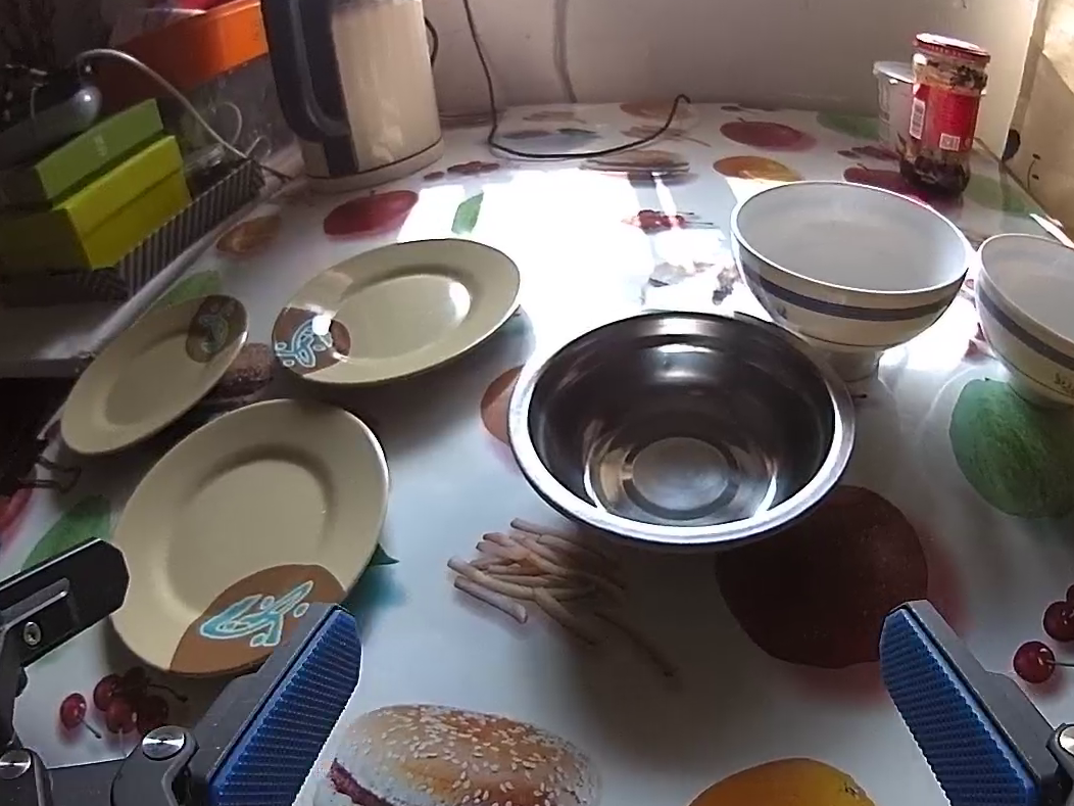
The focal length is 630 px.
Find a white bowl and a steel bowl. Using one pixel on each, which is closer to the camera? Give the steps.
White bowl: pixel (1051, 337), depth ≈ 22.2 cm
Steel bowl: pixel (665, 429), depth ≈ 27.2 cm
Compare the depths: 22.2 < 27.2
Answer: white bowl
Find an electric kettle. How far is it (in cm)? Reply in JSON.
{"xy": [341, 10], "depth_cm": 40.9}
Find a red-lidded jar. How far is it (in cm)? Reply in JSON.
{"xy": [948, 69], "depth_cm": 38.9}
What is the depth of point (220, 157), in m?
0.54
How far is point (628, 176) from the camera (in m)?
0.48
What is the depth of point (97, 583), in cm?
11.1
